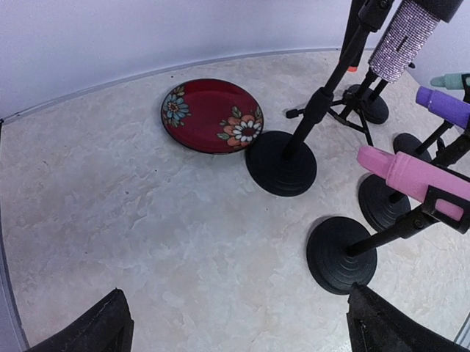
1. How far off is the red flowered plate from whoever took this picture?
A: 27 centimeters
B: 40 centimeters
B
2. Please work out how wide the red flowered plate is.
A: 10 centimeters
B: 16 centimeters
B
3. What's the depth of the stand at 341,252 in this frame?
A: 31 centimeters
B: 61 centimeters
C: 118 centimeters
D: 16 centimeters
A
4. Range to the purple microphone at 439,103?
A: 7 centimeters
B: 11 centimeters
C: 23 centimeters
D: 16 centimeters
C
